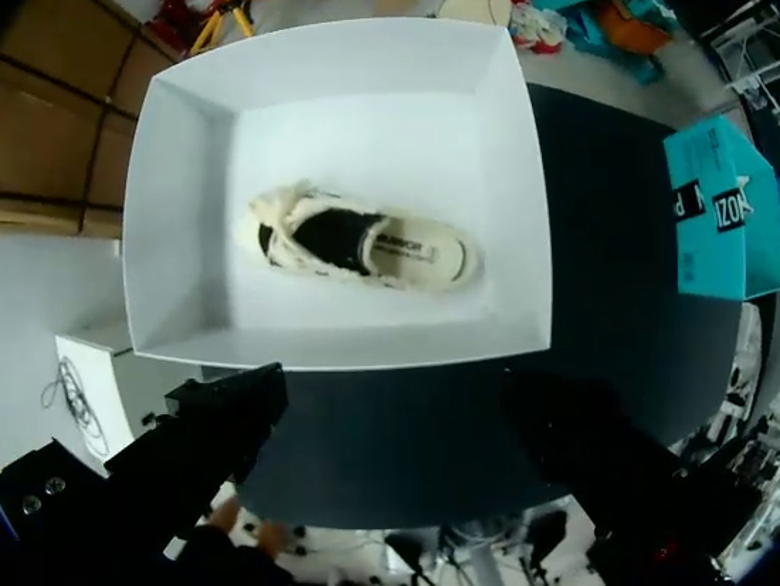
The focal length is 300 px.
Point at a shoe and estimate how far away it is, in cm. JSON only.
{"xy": [302, 229], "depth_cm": 27.9}
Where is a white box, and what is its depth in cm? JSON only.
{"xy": [390, 111], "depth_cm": 34.0}
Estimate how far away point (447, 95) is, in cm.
34.0
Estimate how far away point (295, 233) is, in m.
0.28
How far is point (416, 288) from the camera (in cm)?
31.2
